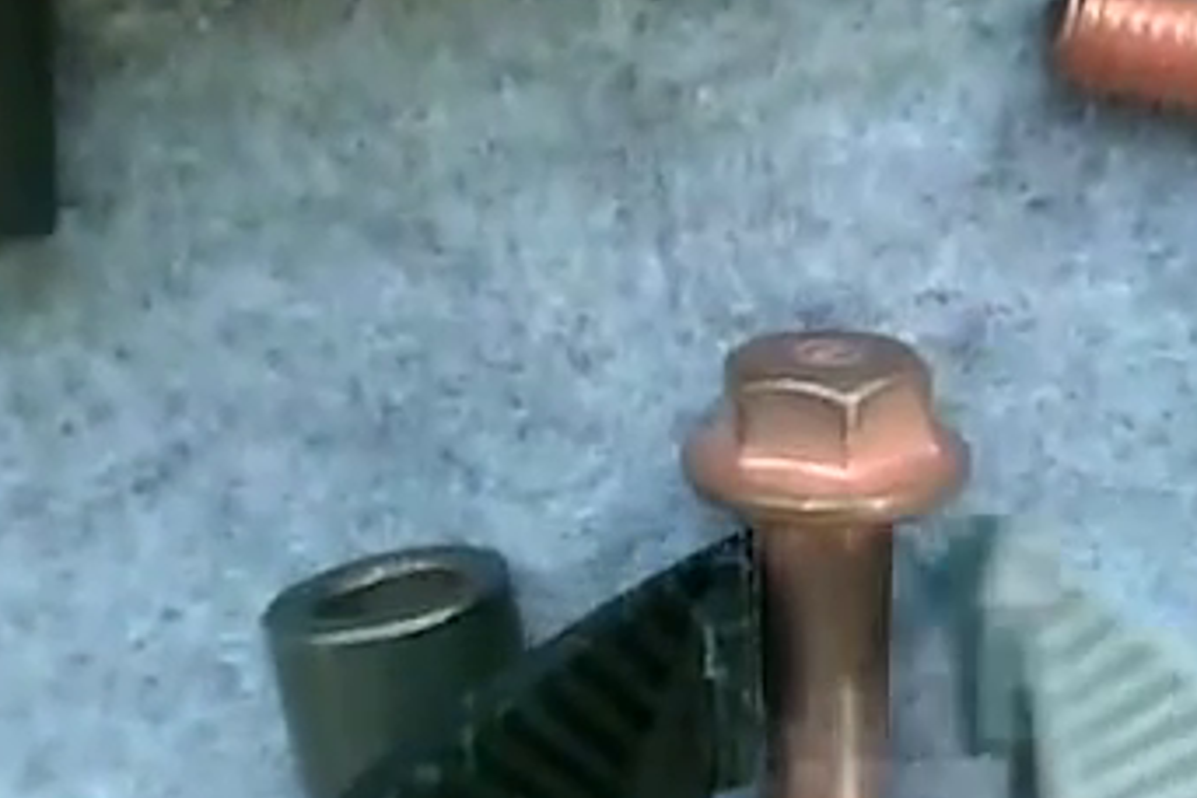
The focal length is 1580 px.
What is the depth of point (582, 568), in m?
0.116
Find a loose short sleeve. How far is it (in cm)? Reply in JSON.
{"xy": [390, 649], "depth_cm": 10.9}
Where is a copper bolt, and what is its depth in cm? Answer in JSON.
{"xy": [820, 449], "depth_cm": 10.1}
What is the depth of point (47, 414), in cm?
11.0
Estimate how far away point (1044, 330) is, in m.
0.114
